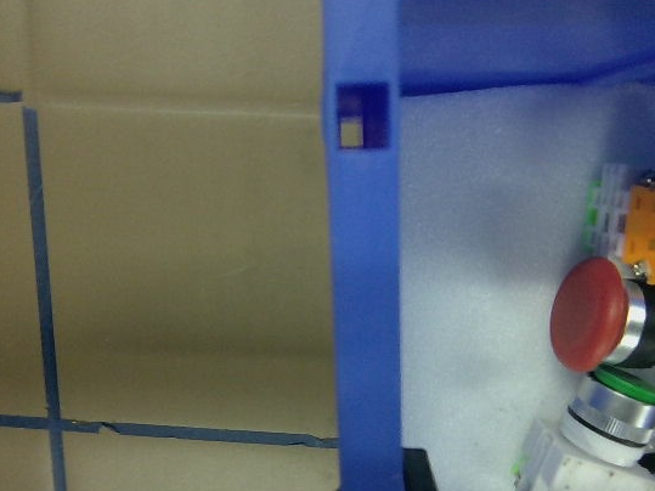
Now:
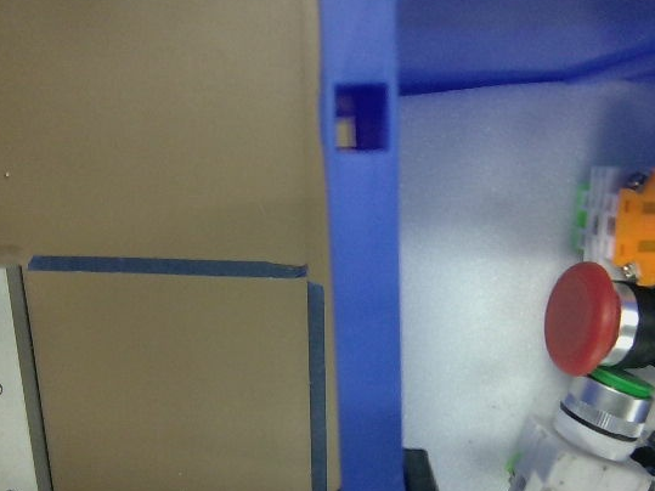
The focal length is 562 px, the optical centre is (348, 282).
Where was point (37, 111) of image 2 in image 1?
out of view
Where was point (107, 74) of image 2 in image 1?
out of view
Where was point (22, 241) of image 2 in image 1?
out of view
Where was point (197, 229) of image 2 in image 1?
out of view
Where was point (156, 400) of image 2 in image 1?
out of view
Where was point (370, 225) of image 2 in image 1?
moved
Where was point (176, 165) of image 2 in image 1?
out of view
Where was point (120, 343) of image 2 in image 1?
out of view
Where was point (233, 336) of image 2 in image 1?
out of view
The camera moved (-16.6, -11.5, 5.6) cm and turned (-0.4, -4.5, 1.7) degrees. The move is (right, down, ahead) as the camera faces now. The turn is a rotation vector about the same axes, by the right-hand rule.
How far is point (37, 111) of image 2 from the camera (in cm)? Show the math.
Match in image 1: out of view, so can't triangulate
Estimated depth ~ 33.1 cm
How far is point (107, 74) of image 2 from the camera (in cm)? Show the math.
Match in image 1: out of view, so can't triangulate
Estimated depth ~ 32.1 cm
